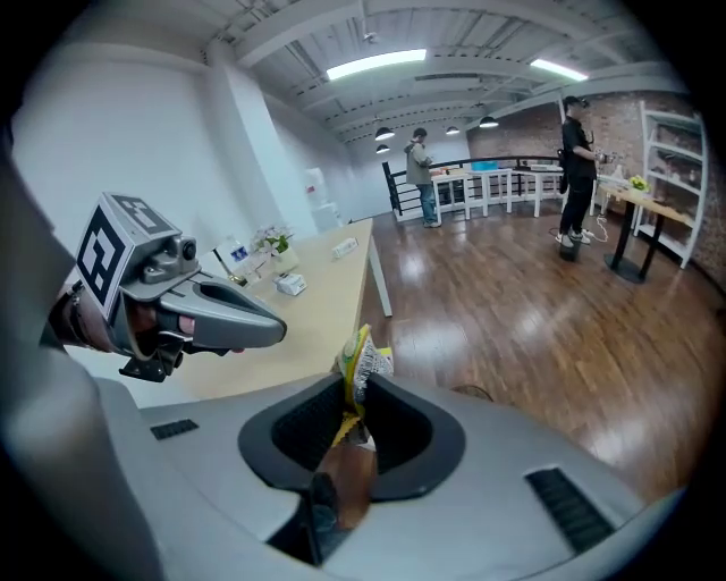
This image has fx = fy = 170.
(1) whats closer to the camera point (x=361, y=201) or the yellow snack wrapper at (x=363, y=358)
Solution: The yellow snack wrapper at (x=363, y=358)
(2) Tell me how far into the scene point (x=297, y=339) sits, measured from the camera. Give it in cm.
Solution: 30.9cm
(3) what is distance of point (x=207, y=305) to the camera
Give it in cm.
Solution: 10.4cm
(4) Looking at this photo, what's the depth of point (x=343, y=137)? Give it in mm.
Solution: 4434mm
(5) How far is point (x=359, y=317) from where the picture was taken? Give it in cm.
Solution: 33.9cm
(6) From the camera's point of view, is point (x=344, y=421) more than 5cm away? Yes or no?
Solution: Yes
